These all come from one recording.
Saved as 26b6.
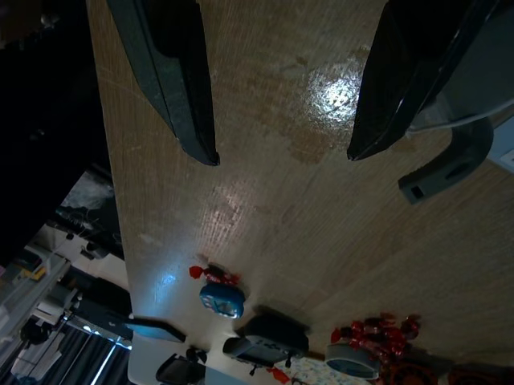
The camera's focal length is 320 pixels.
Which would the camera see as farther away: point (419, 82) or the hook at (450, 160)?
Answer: Between point (419, 82) and the hook at (450, 160), the greater distance from the camera belongs to the hook at (450, 160).
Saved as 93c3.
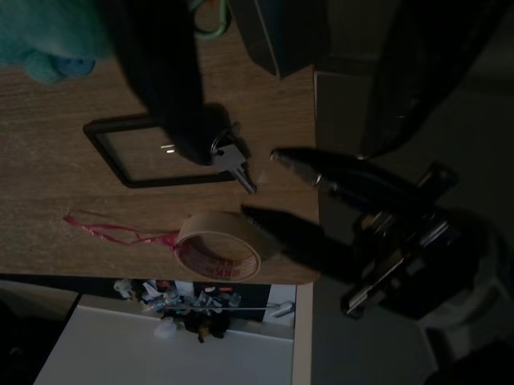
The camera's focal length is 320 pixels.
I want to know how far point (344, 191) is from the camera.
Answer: From the lens, point (344, 191) is about 13.9 cm away.
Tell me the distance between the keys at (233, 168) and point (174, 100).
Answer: From the keys at (233, 168) to point (174, 100) it is 17.5 cm.
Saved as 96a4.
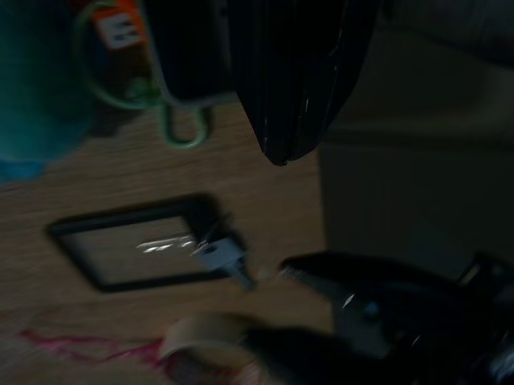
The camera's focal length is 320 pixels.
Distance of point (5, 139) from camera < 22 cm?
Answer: yes
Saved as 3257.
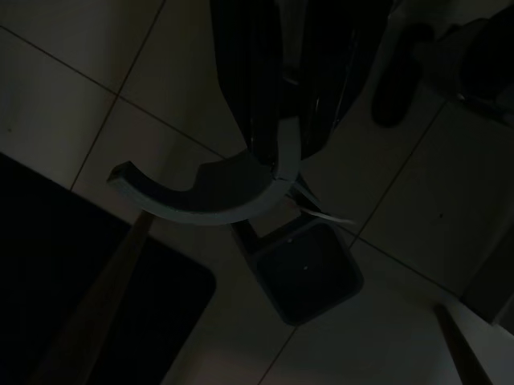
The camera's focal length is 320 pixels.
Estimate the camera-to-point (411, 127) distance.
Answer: Point (411, 127) has a depth from the camera of 66.5 cm.
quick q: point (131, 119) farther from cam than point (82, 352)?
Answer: yes
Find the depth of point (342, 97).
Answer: The depth of point (342, 97) is 7.5 cm.
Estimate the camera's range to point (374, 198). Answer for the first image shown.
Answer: The depth of point (374, 198) is 22.5 cm.
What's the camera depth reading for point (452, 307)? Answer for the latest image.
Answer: Point (452, 307) sits 73.4 cm from the camera.
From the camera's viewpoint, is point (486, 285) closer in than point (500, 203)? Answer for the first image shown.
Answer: no
